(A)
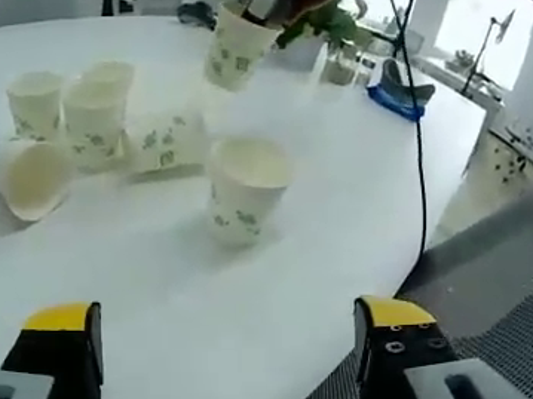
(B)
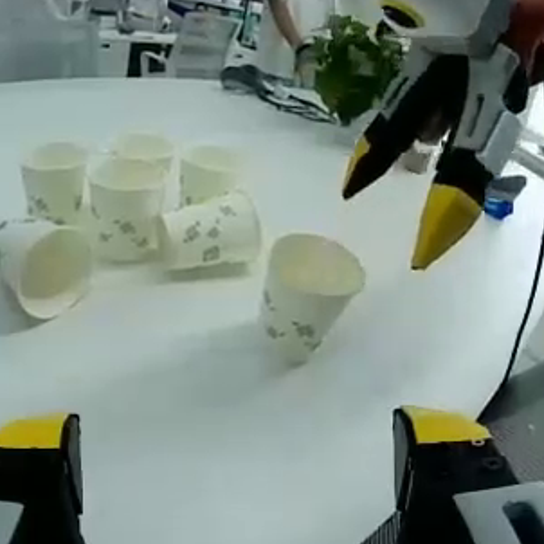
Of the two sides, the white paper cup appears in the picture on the left.
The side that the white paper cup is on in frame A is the left.
